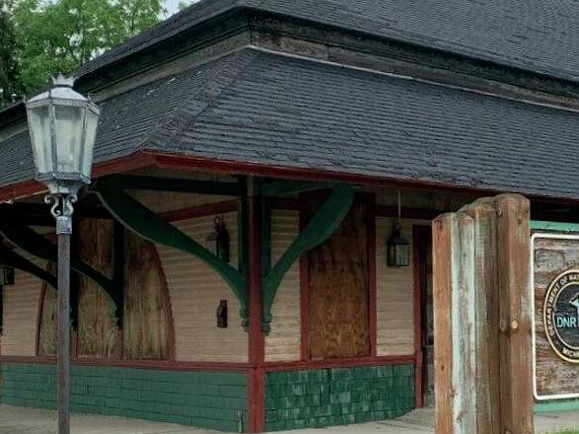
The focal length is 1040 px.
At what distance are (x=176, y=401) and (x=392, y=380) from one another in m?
2.74

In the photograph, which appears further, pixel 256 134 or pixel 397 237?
pixel 397 237

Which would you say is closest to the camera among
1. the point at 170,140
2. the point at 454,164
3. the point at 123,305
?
the point at 170,140

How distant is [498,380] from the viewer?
511 centimetres

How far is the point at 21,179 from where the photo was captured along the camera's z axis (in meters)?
13.6

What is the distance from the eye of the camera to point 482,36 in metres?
16.5

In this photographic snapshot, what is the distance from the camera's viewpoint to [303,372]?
40.3ft

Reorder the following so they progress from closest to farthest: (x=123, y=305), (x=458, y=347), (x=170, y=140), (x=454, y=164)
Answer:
(x=458, y=347)
(x=170, y=140)
(x=454, y=164)
(x=123, y=305)

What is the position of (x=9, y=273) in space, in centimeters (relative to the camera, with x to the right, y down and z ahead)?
(-482, 98, 1854)

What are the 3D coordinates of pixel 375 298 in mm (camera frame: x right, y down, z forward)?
(1080, 1024, 12987)

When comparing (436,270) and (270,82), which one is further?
(270,82)

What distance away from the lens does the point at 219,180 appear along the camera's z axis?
12447mm

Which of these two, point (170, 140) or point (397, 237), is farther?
point (397, 237)

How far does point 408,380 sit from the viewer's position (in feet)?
43.5

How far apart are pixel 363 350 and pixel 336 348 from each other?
40 cm

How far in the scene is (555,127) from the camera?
15191mm

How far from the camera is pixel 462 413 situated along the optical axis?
4.97 m

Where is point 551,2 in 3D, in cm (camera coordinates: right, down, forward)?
(545, -447, 2114)

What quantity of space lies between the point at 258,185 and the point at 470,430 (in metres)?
7.28

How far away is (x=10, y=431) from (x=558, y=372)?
9.77 m

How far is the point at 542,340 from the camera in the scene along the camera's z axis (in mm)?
5248

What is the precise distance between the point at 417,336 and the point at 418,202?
1759 mm

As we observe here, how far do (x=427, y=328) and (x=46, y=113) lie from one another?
715 centimetres
